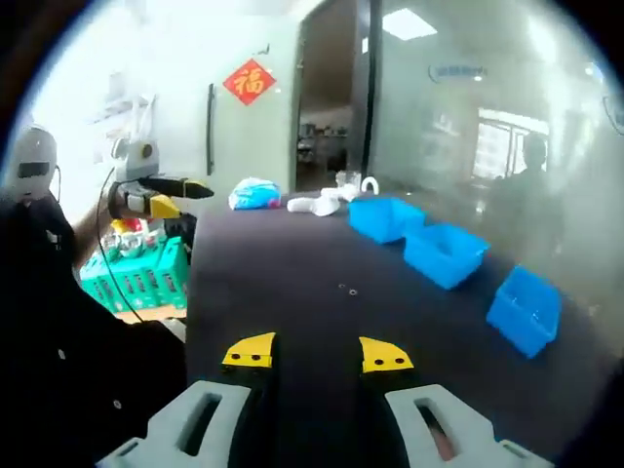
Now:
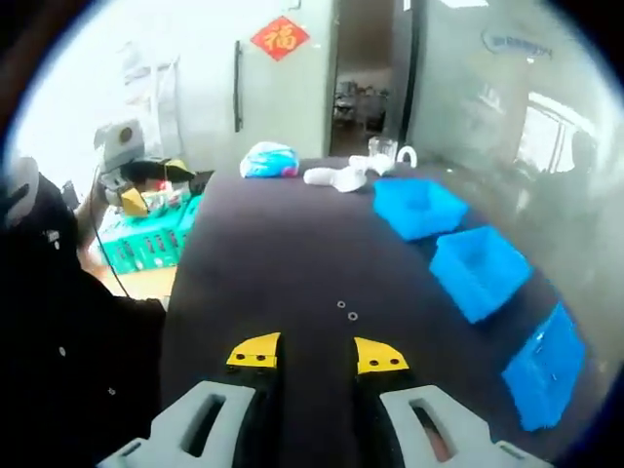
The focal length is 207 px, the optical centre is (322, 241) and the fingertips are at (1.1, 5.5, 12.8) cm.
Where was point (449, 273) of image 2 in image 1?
[420, 255]
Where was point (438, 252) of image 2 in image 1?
[409, 242]
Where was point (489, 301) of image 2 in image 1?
[458, 266]
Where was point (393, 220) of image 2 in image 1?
[367, 230]
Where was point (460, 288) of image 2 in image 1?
[432, 263]
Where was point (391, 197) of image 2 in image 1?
[363, 212]
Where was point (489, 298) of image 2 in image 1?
[458, 263]
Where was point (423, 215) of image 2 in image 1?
[392, 223]
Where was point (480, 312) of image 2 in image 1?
[453, 277]
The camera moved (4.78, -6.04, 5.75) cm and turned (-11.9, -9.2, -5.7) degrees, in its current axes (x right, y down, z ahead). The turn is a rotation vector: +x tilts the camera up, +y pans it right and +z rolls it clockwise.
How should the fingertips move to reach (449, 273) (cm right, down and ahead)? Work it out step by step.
Match in image 1: (420, 255)
Lens distortion: noticeable, but triangulation still works here
With the camera's turn undone = (420, 255) rotated by (11.9, 9.2, 5.7) degrees = (465, 224)
Disparity in y = 224 − 273 = -49 px
Pixels from centre = 224 − 241 = -17 px
Depth = (focal length × move down − pixels from centre × move ahead) / disparity = (207 × (-6.04) − (-17) × 5.75) / (-49) = (-1250.28 − (-97.75)) / (-49) = -1152.53 / (-49) = 23.5 cm
Right of the camera ≈ 16.8 cm
Down from the camera ≈ 4.3 cm
From the fingertips = (right, down, depth) − fingertips = (16.8, 4.3, 23.5) − (1.1, 5.5, 12.8) = (15.7, -1.2, 10.7) cm
Is that point where the fingertips would close? no
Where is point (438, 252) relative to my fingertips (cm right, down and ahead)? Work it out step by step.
Match in image 1: (409, 242)
Lens distortion: noticeable, but triangulation still works here
With the camera's turn undone = (409, 242) rotated by (11.9, 9.2, 5.7) degrees = (455, 208)
Disparity in y = 208 − 252 = -44 px
Pixels from centre = 208 − 241 = -33 px
Depth = (focal length × move down − pixels from centre × move ahead) / disparity = (207 × (-6.04) − (-33) × 5.75) / (-44) = (-1250.28 − (-189.75)) / (-44) = -1060.53 / (-44) = 24.1 cm
Right of the camera ≈ 15.1 cm
Down from the camera ≈ 1.4 cm
From the fingertips = (right, down, depth) − fingertips = (15.1, 1.4, 24.1) − (1.1, 5.5, 12.8) = (14.0, -4.1, 11.3) cm
Is that point where the fingertips would close? no
